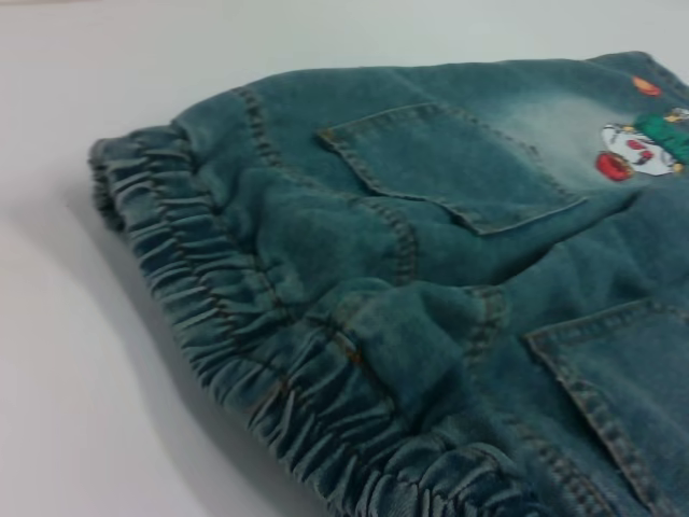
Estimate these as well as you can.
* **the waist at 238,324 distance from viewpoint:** 24.6 centimetres
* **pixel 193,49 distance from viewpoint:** 39.3 centimetres
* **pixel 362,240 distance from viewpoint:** 28.0 centimetres
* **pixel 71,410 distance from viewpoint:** 21.9 centimetres
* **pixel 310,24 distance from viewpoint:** 46.1 centimetres
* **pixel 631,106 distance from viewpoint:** 52.6 centimetres
